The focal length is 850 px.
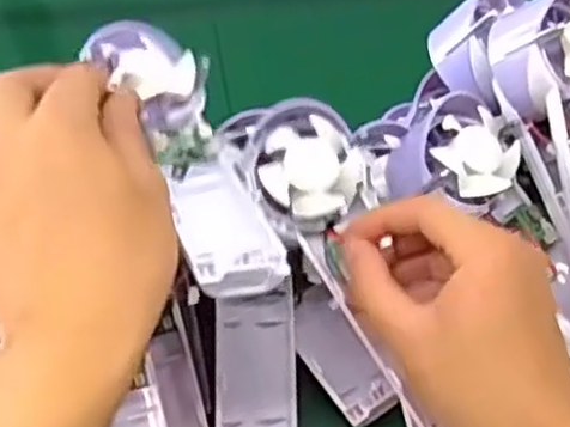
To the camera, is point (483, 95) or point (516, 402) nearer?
point (516, 402)

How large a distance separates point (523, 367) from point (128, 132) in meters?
0.194

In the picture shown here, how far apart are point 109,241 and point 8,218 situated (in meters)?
0.040

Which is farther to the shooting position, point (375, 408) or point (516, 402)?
point (375, 408)

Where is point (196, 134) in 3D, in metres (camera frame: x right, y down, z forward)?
(-0.041, -0.040, 0.430)

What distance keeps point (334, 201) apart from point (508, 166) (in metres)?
0.094

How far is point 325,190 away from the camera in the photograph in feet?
1.356

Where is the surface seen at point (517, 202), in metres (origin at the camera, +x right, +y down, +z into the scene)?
(0.126, -0.005, 0.445)

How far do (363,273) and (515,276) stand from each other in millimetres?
68

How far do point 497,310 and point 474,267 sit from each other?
0.020 m

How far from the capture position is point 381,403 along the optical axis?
1.458ft

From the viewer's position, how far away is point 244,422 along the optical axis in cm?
45.7

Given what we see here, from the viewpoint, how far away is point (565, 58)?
41.6cm

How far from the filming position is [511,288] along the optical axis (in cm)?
34.8

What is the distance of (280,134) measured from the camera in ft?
1.401

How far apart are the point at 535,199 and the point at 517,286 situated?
0.363 ft

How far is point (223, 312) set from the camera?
1.498ft

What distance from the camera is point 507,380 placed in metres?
0.345

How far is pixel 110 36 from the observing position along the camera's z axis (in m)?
0.450

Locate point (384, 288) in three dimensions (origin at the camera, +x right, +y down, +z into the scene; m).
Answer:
(0.045, 0.032, 0.371)
